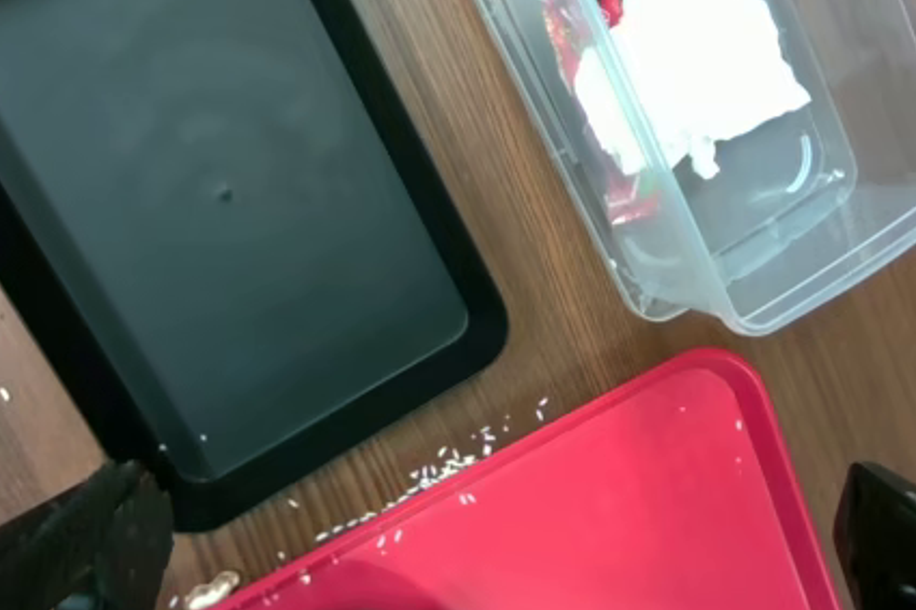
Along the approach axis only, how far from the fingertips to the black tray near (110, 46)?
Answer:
27 centimeters.
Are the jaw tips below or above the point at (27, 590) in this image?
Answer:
Above.
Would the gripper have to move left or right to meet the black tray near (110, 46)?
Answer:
Left.
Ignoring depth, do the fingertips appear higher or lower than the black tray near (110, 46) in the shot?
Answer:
Lower.
